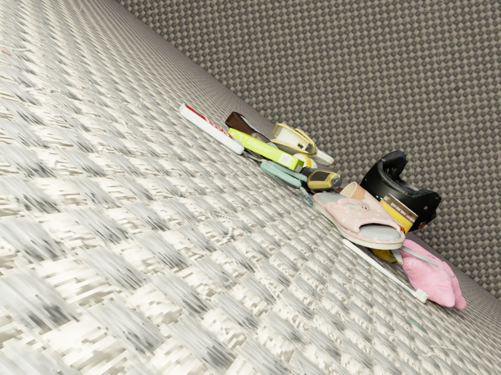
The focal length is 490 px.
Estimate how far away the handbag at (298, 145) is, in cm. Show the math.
Edge pixels: (271, 139), (334, 162)
Actual span across the line of sight ≈ 17.5 cm
Apparent span = √((334 − 271)² + (162 − 139)²) = 67 px
Depth = focal length × actual span ÷ apparent span = 490 × 17.5 ÷ 67 = 128.0 cm
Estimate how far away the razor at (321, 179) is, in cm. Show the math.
Edge pixels: (300, 172), (342, 180)
Actual span across the line of sight ≈ 8.9 cm
Apparent span = √((342 − 300)² + (180 − 172)²) = 43 px
Depth = focal length × actual span ÷ apparent span = 490 × 8.9 ÷ 43 = 101.4 cm
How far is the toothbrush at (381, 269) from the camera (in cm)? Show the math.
Edge pixels: (342, 242), (426, 299)
Actual span across the line of sight ≈ 17.5 cm
Apparent span = √((426 − 342)² + (299 − 242)²) = 102 px
Depth = focal length × actual span ÷ apparent span = 490 × 17.5 ÷ 102 = 84.1 cm
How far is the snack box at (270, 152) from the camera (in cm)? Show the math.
Edge pixels: (228, 132), (302, 167)
Actual span across the line of sight ≈ 16.9 cm
Apparent span = √((302 − 228)² + (167 − 132)²) = 82 px
Depth = focal length × actual span ÷ apparent span = 490 × 16.9 ÷ 82 = 101.0 cm
